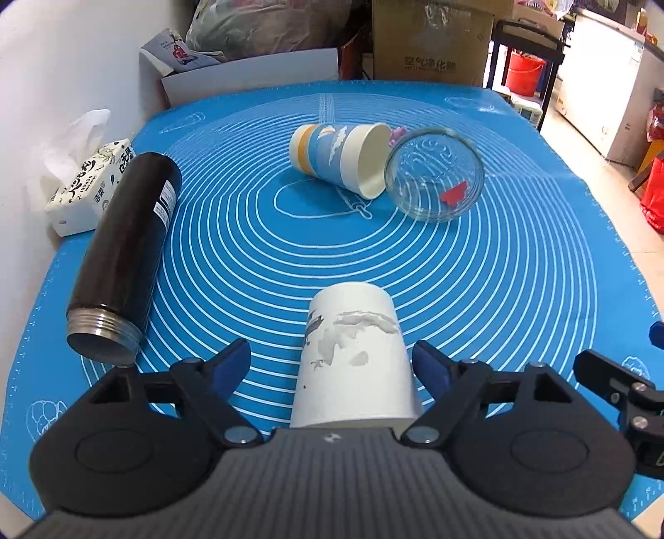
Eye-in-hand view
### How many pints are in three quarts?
Six pints.

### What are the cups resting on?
A blue mat with white circular lines.

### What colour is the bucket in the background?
The bucket is red.

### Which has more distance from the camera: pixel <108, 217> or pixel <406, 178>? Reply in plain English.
Pixel <406, 178> is deeper.

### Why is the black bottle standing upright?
It isn't; it's lying on its side.

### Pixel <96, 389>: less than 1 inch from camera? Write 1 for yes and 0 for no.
0

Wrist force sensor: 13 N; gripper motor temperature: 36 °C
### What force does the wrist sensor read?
The wrist sensor reads 13 N.

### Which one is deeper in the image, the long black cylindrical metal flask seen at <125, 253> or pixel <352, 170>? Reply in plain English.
It's pixel <352, 170>.

